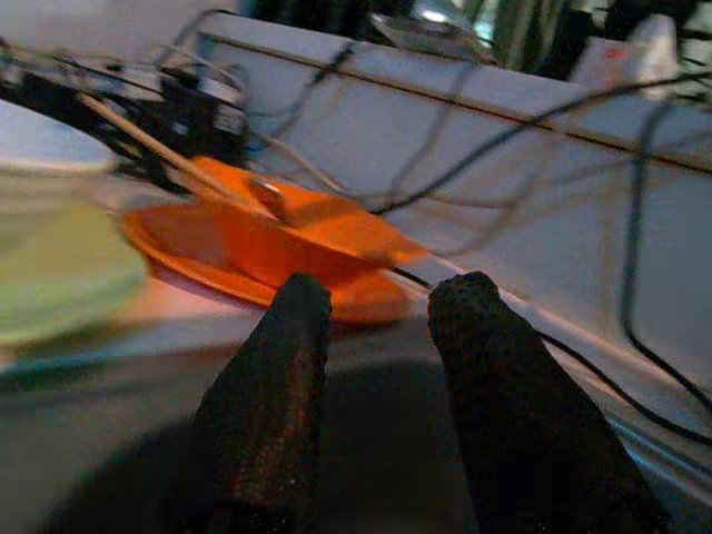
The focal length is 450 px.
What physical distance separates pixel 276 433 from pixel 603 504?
0.139 ft

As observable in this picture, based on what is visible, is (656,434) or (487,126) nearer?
(656,434)

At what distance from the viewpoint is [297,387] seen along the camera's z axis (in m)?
0.067

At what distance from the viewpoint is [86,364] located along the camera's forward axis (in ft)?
0.601

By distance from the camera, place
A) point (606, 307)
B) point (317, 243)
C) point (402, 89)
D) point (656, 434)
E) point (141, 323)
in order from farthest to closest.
point (402, 89)
point (606, 307)
point (656, 434)
point (317, 243)
point (141, 323)

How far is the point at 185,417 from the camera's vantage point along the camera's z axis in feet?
0.597

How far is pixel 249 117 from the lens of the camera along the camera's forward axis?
2.284ft

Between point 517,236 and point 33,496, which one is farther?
point 517,236

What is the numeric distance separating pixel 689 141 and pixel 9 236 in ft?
1.439

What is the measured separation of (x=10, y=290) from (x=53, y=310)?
2.1 cm

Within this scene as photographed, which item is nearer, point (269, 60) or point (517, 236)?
point (517, 236)

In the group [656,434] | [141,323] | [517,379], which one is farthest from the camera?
[656,434]

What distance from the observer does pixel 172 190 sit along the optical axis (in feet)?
1.641

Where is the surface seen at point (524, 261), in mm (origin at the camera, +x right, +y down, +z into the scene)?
(166, 1, 443)

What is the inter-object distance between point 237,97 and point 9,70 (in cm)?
29.3

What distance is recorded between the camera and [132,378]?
0.187m

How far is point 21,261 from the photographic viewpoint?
0.651 ft

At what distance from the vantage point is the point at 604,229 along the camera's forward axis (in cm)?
39.0

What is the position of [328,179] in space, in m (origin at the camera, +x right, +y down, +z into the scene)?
(-0.037, -0.106, 0.585)

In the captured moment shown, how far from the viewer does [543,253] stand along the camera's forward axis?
1.412ft

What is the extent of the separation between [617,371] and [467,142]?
0.256m

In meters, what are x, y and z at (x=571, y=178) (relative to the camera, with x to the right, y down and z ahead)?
(0.194, -0.075, 0.405)

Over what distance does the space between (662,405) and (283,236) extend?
0.331 m
